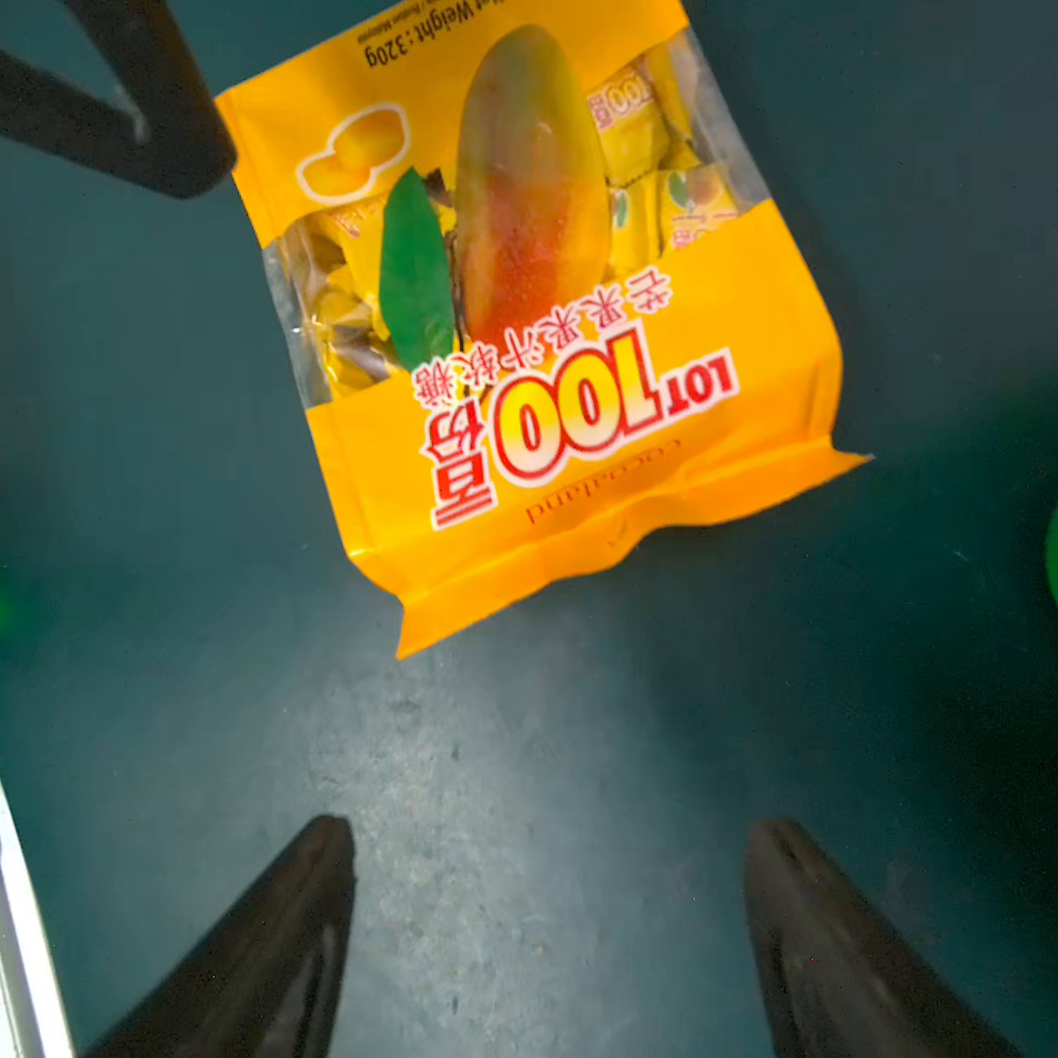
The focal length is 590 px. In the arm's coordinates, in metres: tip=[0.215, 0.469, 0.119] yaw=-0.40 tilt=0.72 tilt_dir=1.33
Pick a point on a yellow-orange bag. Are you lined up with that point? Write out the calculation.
Yellow-orange bag: at (569, 387)
Where the gripper would land if lowered straight down: (578, 765)
Offset right in the image ≈ 0.002 m
Offset up in the image ≈ 0.094 m
Image right, in the arm's axes = (cos(yaw), sin(yaw)) = (cos(-0.40), sin(-0.40)) = (0.921, -0.389)
Image up, in the arm's axes = (-sin(yaw), cos(yaw)) = (0.389, 0.921)
Move = offset right * image right + offset up * image up = 0.002 * (0.921, -0.389) + 0.094 * (0.389, 0.921) = (0.038, 0.086) m
Target = tip + move = (0.215, 0.469) + (0.038, 0.086) = (0.253, 0.555) m
Length of the move = sqrt(0.038^2 + 0.086^2) = 0.094 m
Lined up (within 0.02 m)? 0.094 >= 0.02, so no
